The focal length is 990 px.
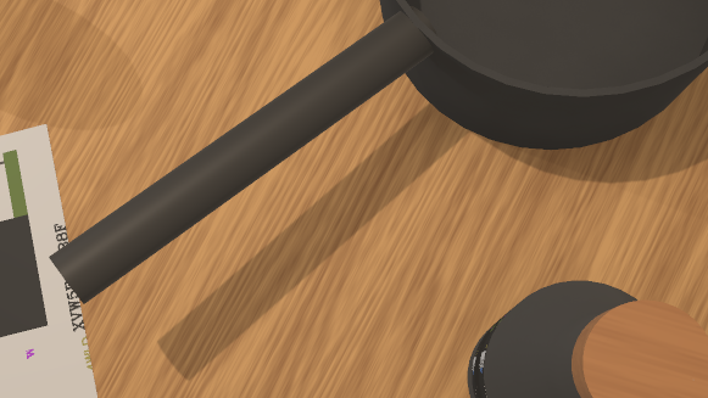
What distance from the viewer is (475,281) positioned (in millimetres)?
465

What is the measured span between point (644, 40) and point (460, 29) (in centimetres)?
8.8

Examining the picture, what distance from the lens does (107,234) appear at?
0.35 metres

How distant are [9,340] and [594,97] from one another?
0.968 ft

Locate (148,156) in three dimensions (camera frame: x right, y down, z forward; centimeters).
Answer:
(-10.2, -2.1, 48.7)

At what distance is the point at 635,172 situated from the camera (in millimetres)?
470

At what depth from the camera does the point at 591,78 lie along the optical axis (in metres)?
0.48

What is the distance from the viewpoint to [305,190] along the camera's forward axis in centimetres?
47.8

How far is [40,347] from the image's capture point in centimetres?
47.1

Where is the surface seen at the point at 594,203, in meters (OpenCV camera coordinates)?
(0.113, 0.002, 0.468)

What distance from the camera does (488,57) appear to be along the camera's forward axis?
1.579ft

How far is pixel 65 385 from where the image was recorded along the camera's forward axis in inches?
18.39

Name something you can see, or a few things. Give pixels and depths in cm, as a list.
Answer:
- bottle (590,373): 22.9 cm
